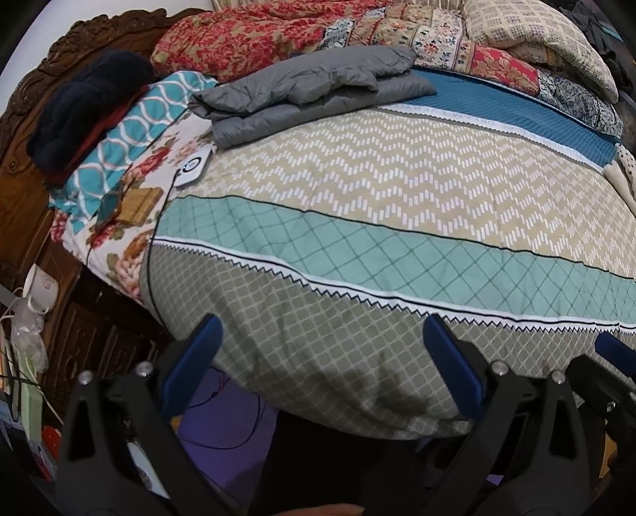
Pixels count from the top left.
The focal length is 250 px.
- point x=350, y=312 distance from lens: 8.0 inches
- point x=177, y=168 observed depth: 15.6 inches
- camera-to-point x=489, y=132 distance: 12.9 inches
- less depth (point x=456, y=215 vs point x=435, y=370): point x=435, y=370
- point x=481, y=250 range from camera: 8.6 inches
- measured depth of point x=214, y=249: 9.7 inches
